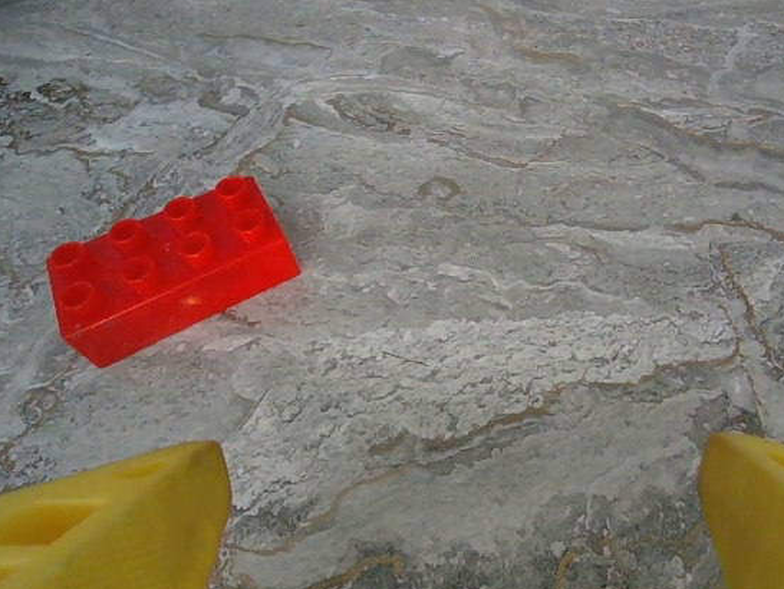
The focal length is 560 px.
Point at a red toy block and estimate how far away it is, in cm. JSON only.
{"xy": [170, 267], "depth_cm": 15.9}
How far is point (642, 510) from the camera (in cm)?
13.6
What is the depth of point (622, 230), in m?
0.19
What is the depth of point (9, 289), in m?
0.18
